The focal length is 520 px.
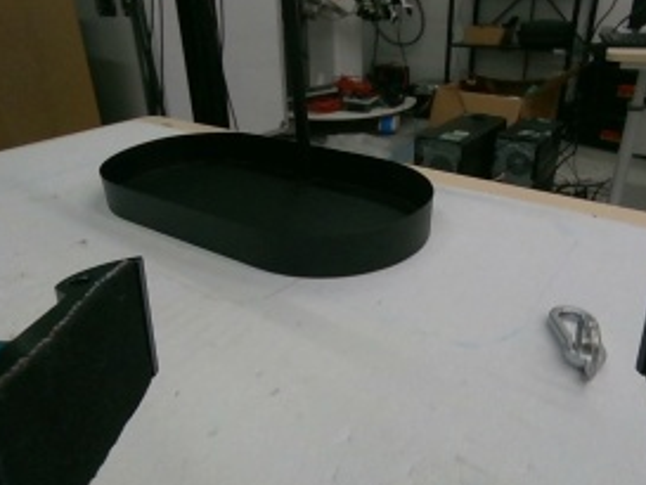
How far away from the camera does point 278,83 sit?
102.68 inches

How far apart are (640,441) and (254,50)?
8.202ft

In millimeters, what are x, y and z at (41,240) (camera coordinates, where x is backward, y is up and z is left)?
(-387, 2, 208)

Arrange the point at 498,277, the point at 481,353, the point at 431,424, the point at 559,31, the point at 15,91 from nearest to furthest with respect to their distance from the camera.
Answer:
the point at 431,424 < the point at 481,353 < the point at 498,277 < the point at 15,91 < the point at 559,31

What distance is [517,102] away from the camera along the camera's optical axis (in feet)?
7.70

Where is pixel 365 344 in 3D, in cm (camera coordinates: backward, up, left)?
(-25.8, -5.1, -2.2)

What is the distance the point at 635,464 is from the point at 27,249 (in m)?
0.39

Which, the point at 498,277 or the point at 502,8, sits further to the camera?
the point at 502,8

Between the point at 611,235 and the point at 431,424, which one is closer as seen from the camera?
the point at 431,424

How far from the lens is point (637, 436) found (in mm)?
196

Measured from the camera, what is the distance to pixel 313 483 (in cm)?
18.6

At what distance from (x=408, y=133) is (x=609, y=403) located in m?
2.77

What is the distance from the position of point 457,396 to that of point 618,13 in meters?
3.08

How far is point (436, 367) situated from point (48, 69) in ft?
6.90

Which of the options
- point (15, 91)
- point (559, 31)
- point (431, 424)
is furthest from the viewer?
point (559, 31)

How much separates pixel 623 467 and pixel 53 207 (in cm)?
44.3

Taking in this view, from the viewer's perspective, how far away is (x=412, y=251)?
33.7 cm

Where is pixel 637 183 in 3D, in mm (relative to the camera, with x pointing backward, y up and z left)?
(-2062, 243, -1290)

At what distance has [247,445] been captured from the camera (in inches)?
8.02

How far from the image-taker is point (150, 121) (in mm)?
722

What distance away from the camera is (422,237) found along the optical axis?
34.2 centimetres

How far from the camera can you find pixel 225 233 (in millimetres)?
339

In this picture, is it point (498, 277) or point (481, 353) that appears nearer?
point (481, 353)
